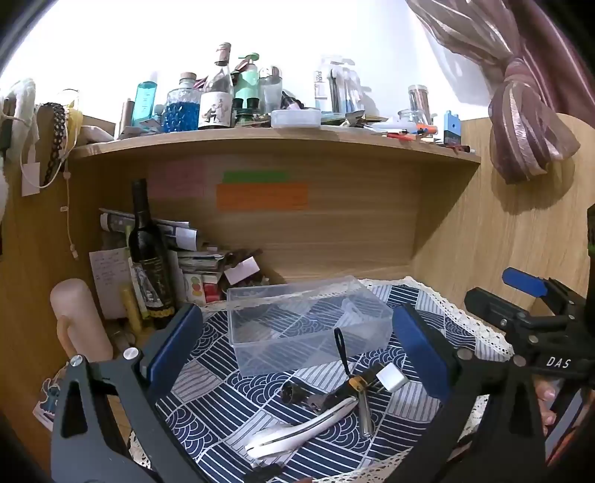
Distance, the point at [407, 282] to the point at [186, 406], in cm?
~57.4 cm
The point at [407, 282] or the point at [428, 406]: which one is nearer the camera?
Pretty sure it's the point at [428, 406].
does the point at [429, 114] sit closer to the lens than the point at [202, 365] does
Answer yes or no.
no
